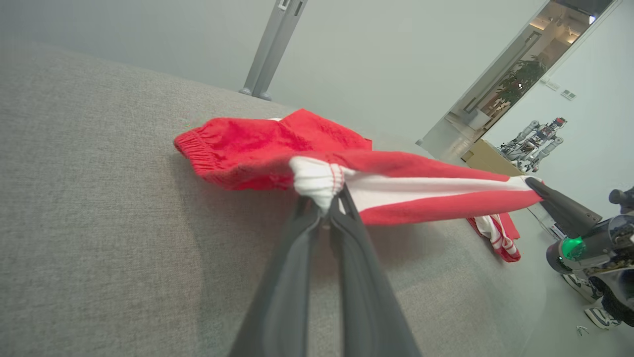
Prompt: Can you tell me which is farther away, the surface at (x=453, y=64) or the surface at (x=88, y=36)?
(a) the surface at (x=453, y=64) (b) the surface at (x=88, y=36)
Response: a

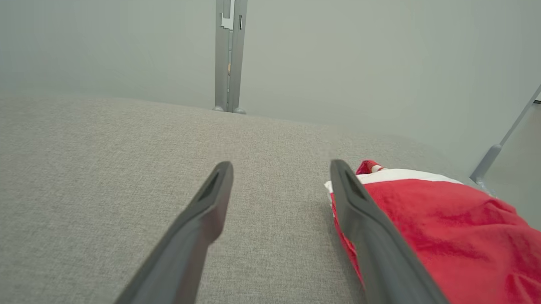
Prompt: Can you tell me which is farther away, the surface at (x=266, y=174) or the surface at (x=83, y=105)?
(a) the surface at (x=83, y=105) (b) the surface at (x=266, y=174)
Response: a

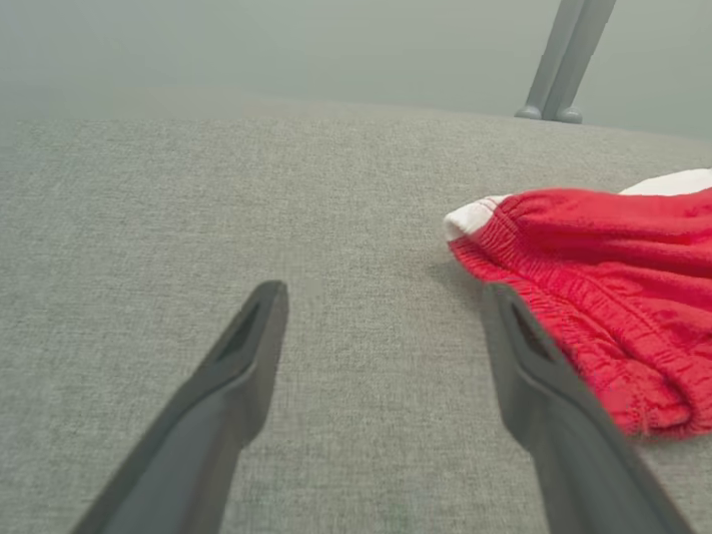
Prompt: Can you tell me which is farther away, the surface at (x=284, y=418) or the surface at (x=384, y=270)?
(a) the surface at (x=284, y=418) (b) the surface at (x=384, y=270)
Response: b

